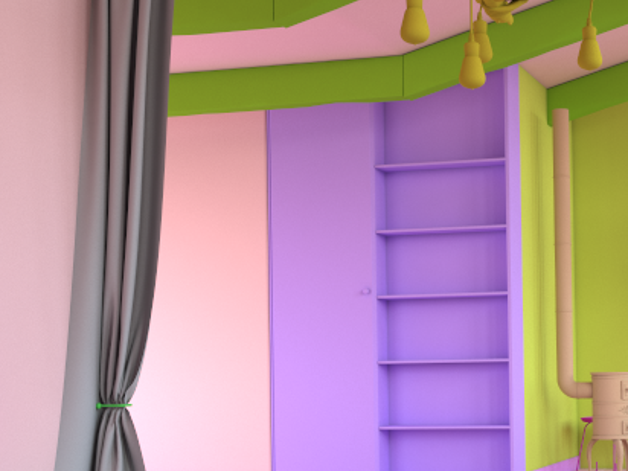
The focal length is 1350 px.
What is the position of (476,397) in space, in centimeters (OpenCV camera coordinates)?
(116, 116, 963)

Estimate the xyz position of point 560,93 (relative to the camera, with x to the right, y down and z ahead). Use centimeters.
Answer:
(193, -112, 1060)

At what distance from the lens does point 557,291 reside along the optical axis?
10.0m

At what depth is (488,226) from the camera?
948 centimetres

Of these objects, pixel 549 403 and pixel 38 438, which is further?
pixel 549 403

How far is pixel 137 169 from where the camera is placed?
17.3ft

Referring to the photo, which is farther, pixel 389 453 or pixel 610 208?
pixel 610 208

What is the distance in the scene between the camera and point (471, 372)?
967cm

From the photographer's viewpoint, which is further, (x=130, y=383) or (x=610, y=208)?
(x=610, y=208)

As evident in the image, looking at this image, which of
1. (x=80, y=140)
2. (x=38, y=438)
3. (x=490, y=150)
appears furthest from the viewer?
(x=490, y=150)

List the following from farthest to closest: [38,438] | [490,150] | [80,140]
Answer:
[490,150] → [80,140] → [38,438]

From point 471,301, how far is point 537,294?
2.16ft

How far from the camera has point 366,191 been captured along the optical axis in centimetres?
982

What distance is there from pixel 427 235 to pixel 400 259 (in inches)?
10.8

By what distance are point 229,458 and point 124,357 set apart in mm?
4992

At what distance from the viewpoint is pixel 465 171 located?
982 cm

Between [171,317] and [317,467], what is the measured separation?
5.30 feet

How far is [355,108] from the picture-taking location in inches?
390

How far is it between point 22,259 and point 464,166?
5.26 metres

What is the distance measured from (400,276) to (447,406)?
3.33 feet

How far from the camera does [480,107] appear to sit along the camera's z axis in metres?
9.81

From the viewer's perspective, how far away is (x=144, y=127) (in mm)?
5330

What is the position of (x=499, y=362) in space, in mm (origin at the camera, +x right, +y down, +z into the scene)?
(1321, 903, 9594)
